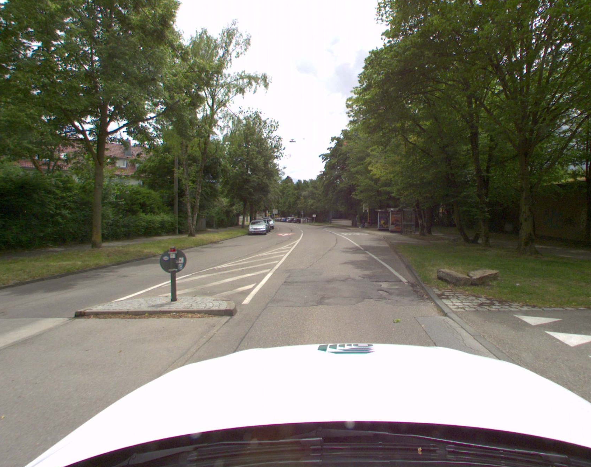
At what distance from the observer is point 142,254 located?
48.5 ft

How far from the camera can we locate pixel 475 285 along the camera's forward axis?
6.80m

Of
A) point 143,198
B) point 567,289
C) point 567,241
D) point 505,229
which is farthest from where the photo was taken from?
point 505,229

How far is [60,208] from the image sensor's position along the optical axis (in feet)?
56.0

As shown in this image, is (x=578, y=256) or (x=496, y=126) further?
(x=578, y=256)

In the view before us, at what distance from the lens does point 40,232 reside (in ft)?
52.1

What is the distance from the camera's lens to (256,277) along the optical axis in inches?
362

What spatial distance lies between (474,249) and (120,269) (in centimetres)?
1419

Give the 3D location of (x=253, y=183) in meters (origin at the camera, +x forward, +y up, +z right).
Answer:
(37.99, 5.48, -4.36)

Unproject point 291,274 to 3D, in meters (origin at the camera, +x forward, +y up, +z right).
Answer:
(9.33, -1.08, -0.05)

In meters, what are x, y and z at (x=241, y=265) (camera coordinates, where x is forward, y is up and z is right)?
(11.68, -1.03, -1.69)

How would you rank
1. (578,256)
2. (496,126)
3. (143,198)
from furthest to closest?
(143,198) > (578,256) > (496,126)

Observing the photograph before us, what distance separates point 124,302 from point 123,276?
4.19 metres

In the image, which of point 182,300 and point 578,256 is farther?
point 578,256

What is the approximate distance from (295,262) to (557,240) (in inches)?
738

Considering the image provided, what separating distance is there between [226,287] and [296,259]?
545 centimetres

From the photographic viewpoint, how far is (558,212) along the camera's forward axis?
21.8m

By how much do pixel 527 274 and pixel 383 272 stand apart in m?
3.61

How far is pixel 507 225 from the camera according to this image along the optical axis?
2892 cm

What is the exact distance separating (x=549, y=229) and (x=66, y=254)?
28.4 metres

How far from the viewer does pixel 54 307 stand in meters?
6.66

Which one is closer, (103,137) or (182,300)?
(182,300)

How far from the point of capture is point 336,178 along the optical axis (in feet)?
176
